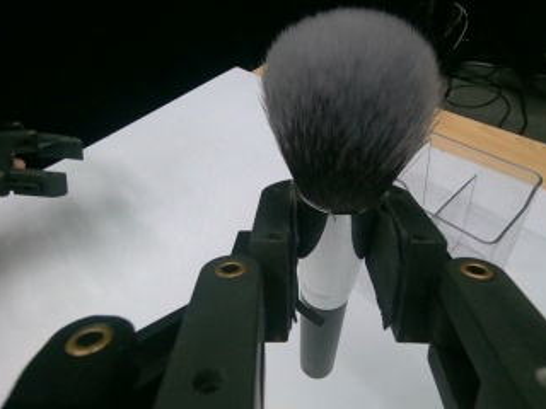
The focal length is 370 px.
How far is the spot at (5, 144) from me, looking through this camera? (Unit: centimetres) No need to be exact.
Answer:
37cm
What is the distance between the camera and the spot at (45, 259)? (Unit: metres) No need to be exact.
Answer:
0.41m
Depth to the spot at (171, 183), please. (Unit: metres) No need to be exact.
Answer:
0.46m
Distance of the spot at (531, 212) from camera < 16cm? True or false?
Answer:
False
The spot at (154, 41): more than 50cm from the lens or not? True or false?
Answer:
True
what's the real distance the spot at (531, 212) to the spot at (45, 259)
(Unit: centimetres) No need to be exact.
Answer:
49cm
